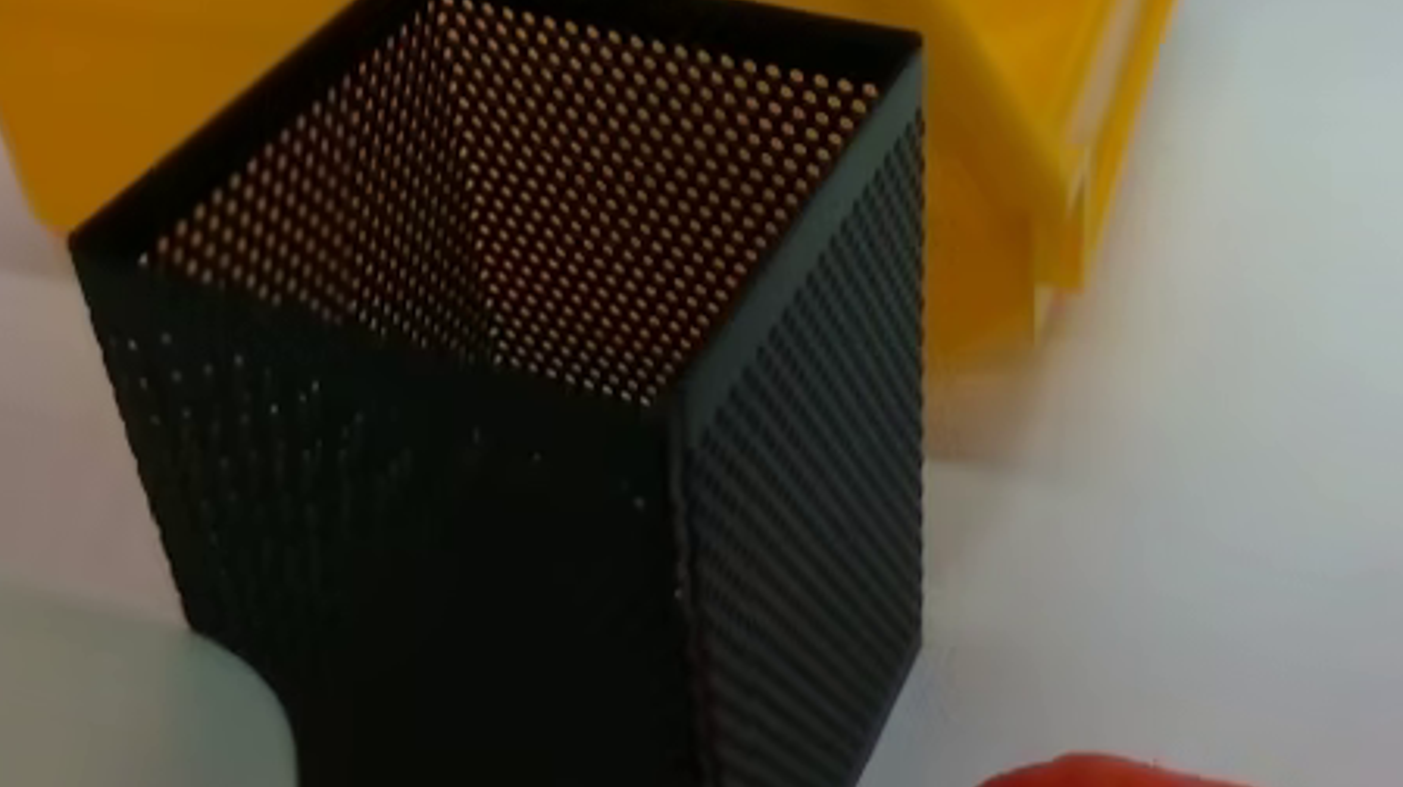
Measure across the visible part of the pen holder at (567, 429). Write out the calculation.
True span ≈ 10.1 cm
Edge pixels: (117, 401), (923, 401)
Span in the image = 923 − 117 = 806 px
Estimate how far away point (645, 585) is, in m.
0.190
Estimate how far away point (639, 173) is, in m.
0.256
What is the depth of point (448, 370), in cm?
18.2
